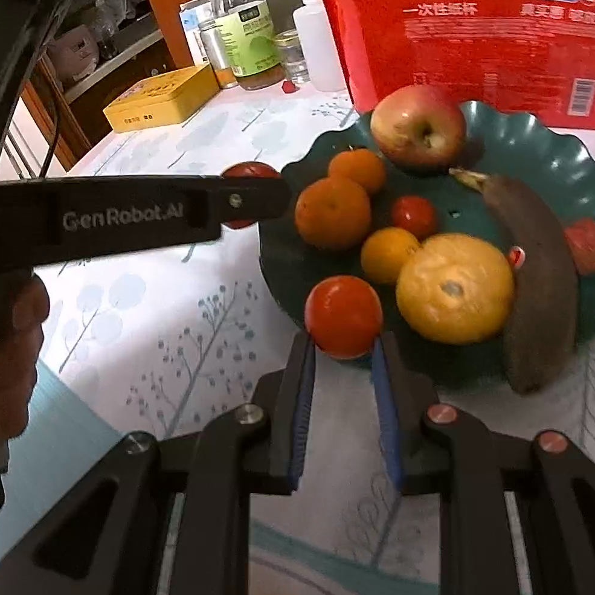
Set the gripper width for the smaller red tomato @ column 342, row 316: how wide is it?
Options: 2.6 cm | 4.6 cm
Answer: 2.6 cm
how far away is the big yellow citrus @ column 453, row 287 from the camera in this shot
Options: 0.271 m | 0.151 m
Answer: 0.151 m
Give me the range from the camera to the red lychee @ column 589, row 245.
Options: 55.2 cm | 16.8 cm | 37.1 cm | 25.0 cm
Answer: 16.8 cm
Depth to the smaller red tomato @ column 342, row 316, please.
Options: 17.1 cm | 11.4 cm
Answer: 11.4 cm
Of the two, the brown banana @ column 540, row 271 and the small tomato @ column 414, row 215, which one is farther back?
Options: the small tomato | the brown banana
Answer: the small tomato
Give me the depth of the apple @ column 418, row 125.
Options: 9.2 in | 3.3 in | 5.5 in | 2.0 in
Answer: 9.2 in
